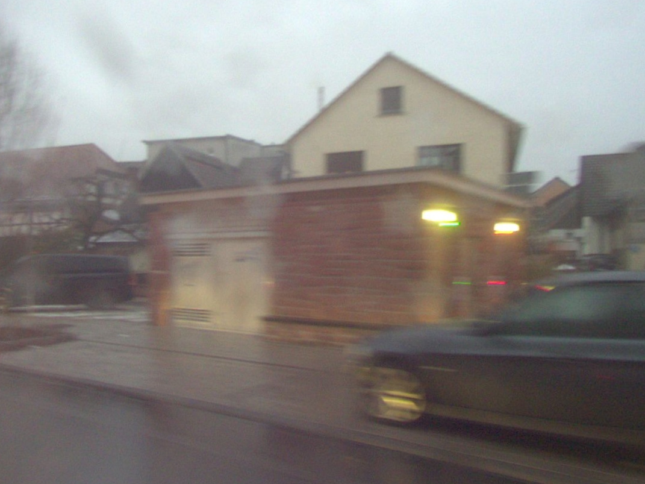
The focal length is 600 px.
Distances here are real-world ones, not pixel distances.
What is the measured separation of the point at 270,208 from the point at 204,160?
31.0 m

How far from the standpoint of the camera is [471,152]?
967 inches

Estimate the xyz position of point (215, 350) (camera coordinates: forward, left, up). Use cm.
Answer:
(1027, 187, -183)

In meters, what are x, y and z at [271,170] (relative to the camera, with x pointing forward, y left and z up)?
(46.76, 4.02, 5.35)

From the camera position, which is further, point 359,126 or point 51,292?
point 359,126

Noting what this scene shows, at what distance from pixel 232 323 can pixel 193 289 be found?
134 cm

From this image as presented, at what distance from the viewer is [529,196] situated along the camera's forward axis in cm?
1540

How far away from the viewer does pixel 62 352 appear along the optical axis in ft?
35.5

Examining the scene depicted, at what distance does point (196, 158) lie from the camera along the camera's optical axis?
4015 centimetres

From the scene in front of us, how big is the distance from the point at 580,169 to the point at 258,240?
4582 cm

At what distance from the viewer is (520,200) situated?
48.2 ft

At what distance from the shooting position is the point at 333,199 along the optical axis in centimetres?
1130

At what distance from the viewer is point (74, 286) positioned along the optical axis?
18470mm

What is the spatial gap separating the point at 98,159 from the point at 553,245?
40.4 meters

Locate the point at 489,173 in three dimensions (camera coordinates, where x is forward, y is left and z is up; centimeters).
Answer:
(2431, -623, 253)

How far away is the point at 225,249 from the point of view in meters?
12.6

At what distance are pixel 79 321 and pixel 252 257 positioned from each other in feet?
19.3

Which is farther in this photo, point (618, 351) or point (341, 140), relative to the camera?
point (341, 140)

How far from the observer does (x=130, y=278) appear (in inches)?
776

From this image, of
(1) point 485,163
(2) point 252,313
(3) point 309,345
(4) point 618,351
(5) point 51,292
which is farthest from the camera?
(1) point 485,163

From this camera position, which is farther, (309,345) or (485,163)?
(485,163)

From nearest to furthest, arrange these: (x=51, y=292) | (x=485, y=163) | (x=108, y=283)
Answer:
(x=51, y=292) < (x=108, y=283) < (x=485, y=163)

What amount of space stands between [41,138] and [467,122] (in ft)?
57.2
